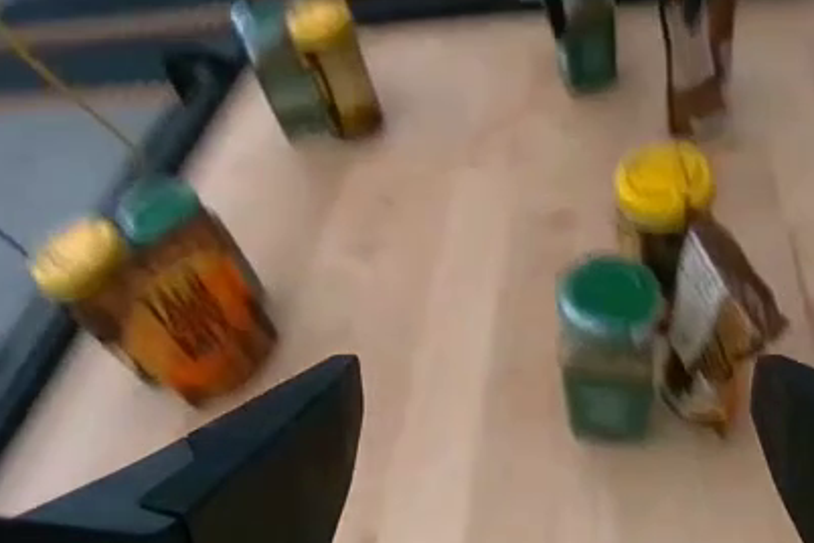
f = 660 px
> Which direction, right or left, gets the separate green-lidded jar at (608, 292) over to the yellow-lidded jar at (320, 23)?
left
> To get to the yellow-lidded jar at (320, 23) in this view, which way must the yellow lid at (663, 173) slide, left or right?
left
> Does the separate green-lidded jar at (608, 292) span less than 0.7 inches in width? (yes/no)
no
